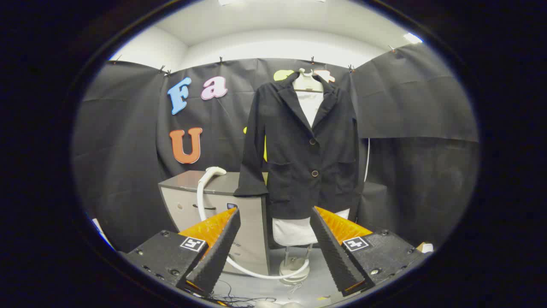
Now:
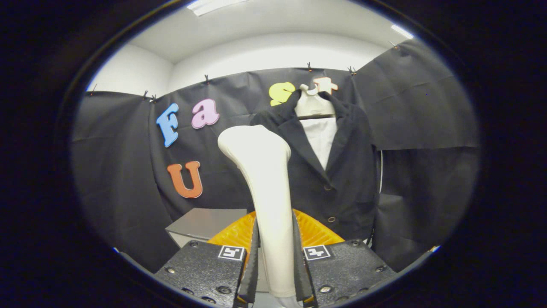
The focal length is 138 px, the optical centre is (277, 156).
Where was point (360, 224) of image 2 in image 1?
[342, 188]
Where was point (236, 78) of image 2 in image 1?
[247, 62]
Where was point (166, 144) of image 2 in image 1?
[173, 112]
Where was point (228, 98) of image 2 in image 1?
[237, 77]
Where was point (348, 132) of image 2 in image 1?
[331, 103]
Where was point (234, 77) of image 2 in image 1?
[245, 61]
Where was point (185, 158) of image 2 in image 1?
[189, 125]
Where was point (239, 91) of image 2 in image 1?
[248, 73]
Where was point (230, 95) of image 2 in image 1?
[239, 75]
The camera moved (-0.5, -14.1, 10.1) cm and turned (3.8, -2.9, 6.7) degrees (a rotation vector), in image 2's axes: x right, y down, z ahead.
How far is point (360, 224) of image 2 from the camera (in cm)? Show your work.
Same point in image 1: (342, 188)
Lens distortion: too large to triangulate
Estimated depth ≈ 33.7 cm
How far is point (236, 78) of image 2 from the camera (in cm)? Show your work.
Same point in image 1: (247, 62)
Lens distortion: too large to triangulate
Estimated depth ≈ 76.7 cm
